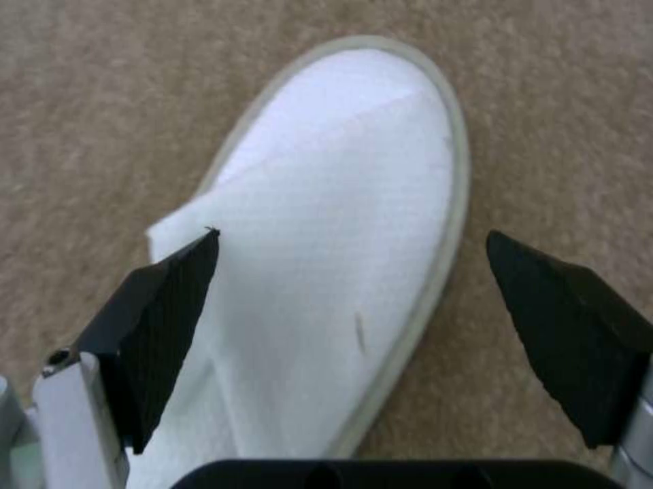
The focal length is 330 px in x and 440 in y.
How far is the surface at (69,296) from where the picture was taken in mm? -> 134 millimetres
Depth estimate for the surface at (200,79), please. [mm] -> 156 millimetres
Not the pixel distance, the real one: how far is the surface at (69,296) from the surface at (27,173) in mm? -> 57 millimetres
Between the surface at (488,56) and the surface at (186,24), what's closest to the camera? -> the surface at (488,56)
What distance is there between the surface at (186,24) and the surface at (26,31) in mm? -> 92 millimetres
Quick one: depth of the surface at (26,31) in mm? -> 176 millimetres
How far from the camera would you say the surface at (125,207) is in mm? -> 142 millimetres
